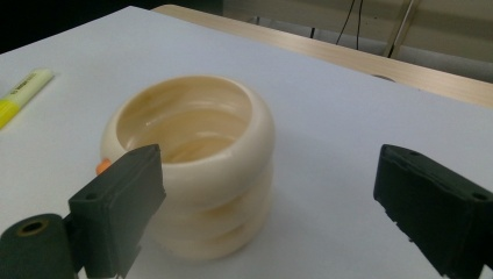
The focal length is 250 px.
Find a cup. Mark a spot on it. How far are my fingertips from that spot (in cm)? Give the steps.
Where the fingertips would meet: pixel (266, 153), depth: about 11.2 cm
Cup: pixel (192, 162), depth: about 12.1 cm
Forward = object depth - fingertip depth = 12.1 - 11.2 = 0.9 cm
Right of the fingertips: about -3.4 cm
Down from the fingertips: about 0.4 cm
Total distance = sqrt(forward^2 + right^2 + down^2) = sqrt(0.9^2 + (-3.4)^2 + 0.4^2) = 3.5 cm
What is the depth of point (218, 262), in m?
0.18
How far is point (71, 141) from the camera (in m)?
0.27
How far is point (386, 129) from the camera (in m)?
0.27
